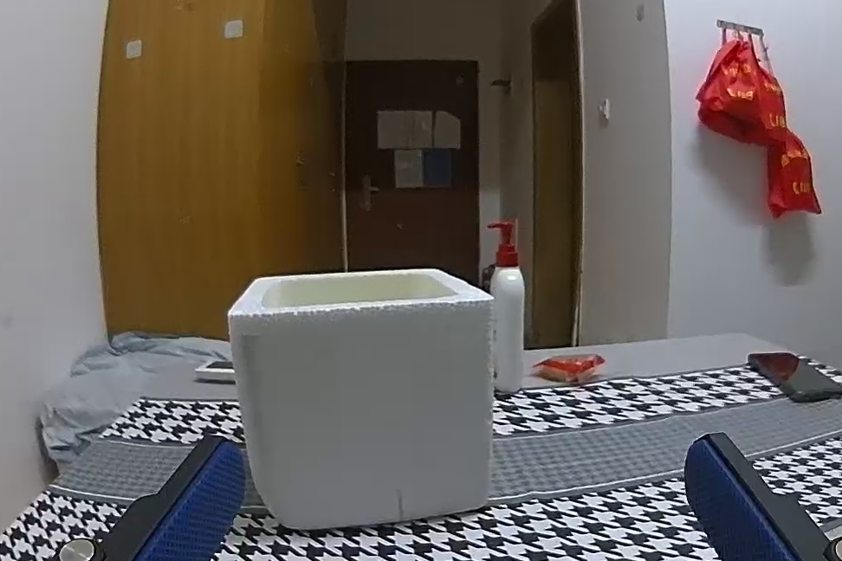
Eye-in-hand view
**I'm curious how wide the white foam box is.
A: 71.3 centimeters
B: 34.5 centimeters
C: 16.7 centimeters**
C

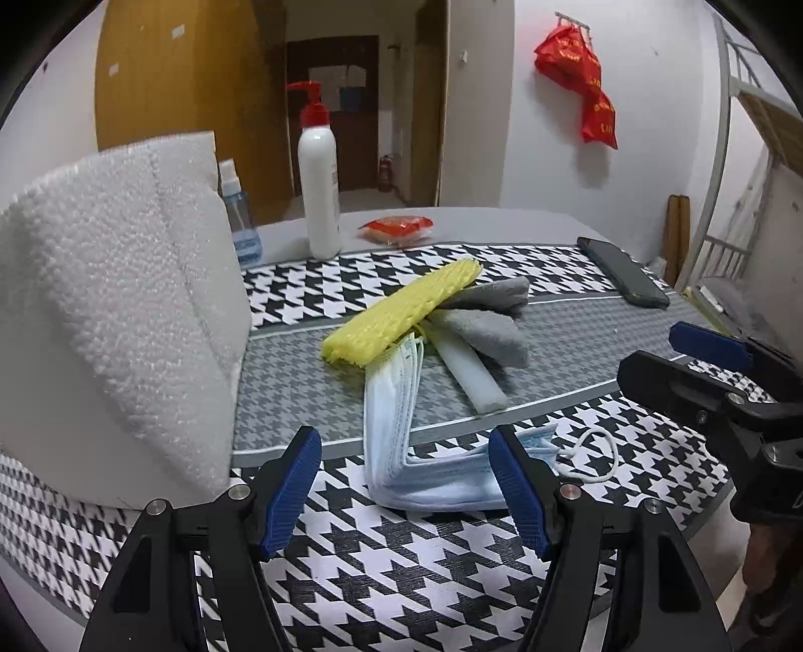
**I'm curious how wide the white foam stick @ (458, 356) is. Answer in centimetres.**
2.1 centimeters

